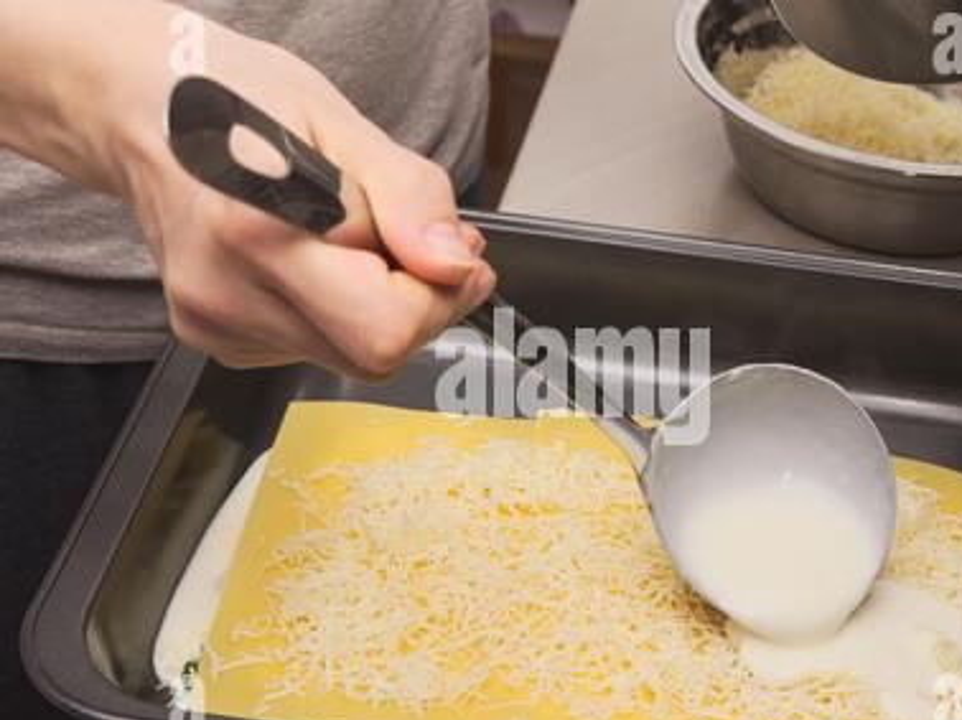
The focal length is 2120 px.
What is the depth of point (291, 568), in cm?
88.4
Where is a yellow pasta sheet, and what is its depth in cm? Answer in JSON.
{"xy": [507, 700], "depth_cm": 83.9}
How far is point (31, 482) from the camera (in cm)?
96.8
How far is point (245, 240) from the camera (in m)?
0.707
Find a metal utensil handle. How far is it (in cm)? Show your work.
Position in the image: (327, 209)
Endpoints: (174, 97), (647, 438)
Size in pixels = √((647 - 174)² + (438 - 97)²) = 583 px
Real size ≈ 18.5 cm
Depth = focal length · real size / size in pixels = 2120 · 18.5 / 583 = 67.3 cm
